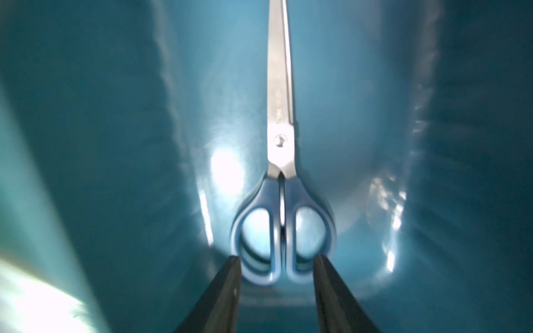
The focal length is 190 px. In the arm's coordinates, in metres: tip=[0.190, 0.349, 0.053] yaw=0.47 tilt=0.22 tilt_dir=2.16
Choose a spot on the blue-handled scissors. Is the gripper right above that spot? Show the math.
Blue-handled scissors: pixel (281, 144)
Going straight down, the gripper lands at: (275, 235)
Error right in the image ≈ 0.003 m
Error up in the image ≈ 0.056 m
Image right, in the arm's axes = (cos(yaw), sin(yaw)) = (cos(0.47), sin(0.47)) = (0.892, 0.453)
Image up, in the arm's axes = (-sin(yaw), cos(yaw)) = (-0.453, 0.892)
Move = error right × image right + error up × image up = 0.003 × (0.892, 0.453) + 0.056 × (-0.453, 0.892) = (-0.023, 0.051) m
Goal = tip + move = (0.190, 0.349) + (-0.023, 0.051) = (0.167, 0.400) m
Length of the move = √((-0.023)² + 0.051²) = 0.056 m
Lined up (within 0.02 m)? 0.056 ≥ 0.02, so no
